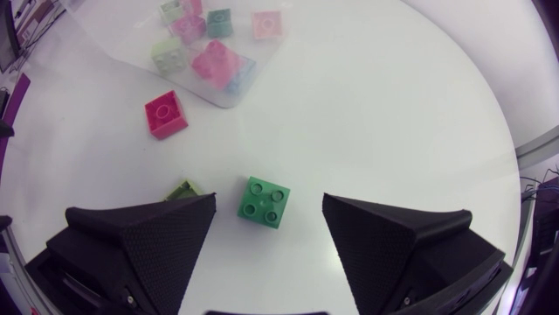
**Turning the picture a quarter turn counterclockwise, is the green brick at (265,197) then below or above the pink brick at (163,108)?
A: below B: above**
B

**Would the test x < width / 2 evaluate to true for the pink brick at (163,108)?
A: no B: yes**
B

